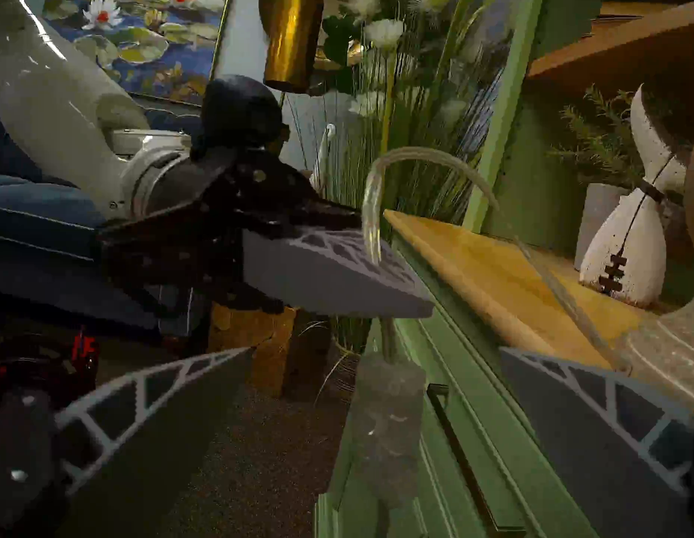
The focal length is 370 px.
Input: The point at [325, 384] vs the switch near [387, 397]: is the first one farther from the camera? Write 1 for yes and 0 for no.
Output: 1
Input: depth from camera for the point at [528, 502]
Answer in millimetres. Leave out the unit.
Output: 196
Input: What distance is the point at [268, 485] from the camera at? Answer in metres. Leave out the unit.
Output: 0.948
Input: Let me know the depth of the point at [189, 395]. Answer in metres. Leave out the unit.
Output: 0.081
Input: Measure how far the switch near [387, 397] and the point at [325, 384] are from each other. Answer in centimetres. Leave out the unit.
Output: 126.7
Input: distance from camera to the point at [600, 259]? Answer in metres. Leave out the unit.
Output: 0.363
